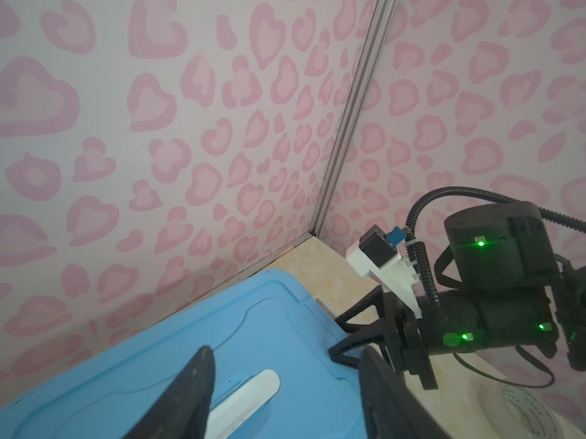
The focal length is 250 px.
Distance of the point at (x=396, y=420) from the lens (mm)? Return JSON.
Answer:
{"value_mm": 64}
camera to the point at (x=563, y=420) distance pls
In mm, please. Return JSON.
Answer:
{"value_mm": 493}
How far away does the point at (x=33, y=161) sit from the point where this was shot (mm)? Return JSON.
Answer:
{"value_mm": 236}
